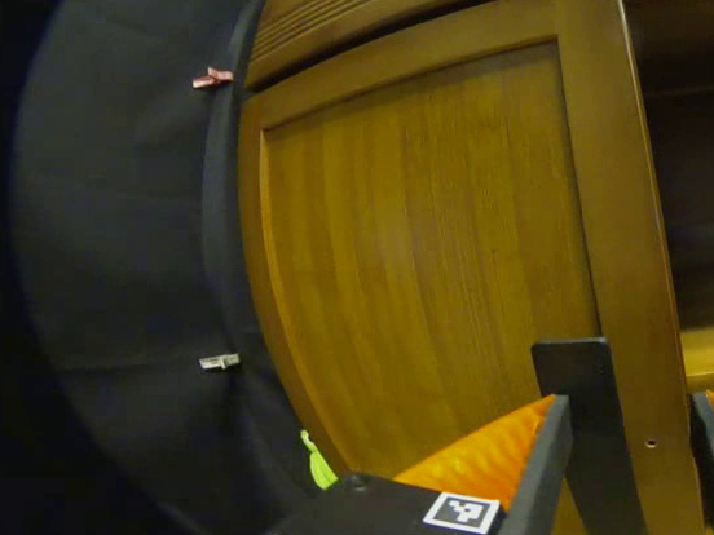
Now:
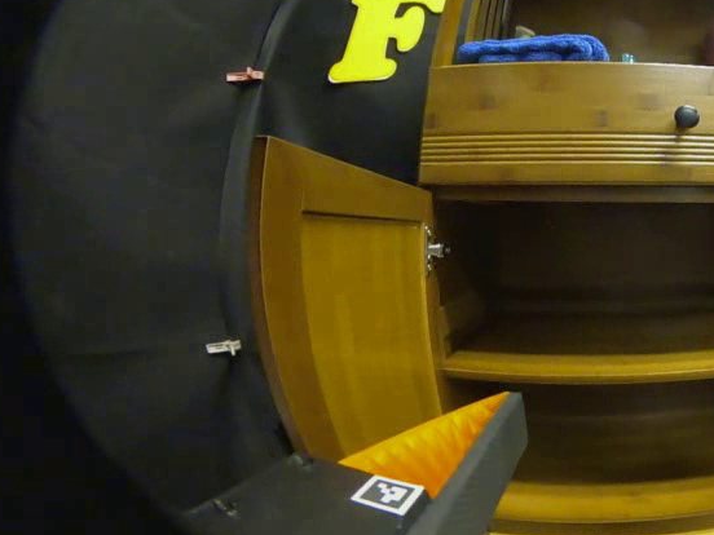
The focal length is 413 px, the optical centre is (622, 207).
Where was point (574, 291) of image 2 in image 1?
hidden
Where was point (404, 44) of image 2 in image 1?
hidden
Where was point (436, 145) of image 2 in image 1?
[265, 37]
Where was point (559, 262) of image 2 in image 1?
hidden
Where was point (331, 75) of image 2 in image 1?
hidden
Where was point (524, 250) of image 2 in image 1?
hidden
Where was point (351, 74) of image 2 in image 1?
hidden
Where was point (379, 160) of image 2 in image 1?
hidden
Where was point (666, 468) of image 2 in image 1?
out of view
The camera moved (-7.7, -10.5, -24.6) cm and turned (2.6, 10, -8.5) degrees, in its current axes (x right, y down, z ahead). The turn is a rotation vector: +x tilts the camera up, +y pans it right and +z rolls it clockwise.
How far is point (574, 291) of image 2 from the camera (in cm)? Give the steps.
In image 1: hidden, so can't triangulate
Depth by eye ≈ 73.3 cm
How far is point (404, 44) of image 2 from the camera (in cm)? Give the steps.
In image 1: hidden, so can't triangulate
Depth by eye ≈ 82.6 cm
